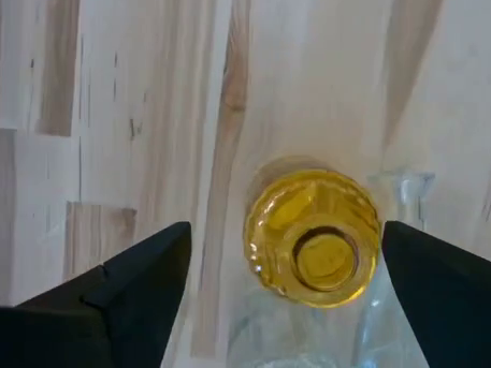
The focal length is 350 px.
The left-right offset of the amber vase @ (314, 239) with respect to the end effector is 0.01 m right.
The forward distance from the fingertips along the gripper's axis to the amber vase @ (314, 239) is 0.02 m.
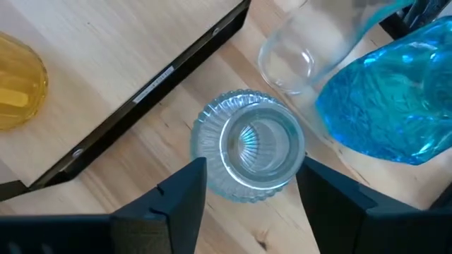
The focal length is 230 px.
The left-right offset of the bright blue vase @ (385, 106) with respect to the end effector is 0.07 m right.
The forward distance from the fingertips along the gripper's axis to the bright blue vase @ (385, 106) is 0.03 m.
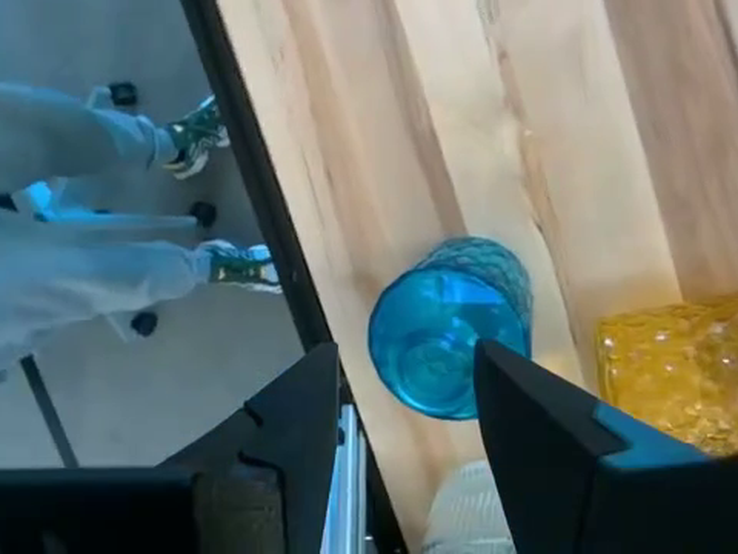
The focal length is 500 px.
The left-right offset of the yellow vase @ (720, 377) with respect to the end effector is 0.12 m right.
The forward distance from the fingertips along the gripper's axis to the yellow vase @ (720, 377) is 0.06 m.
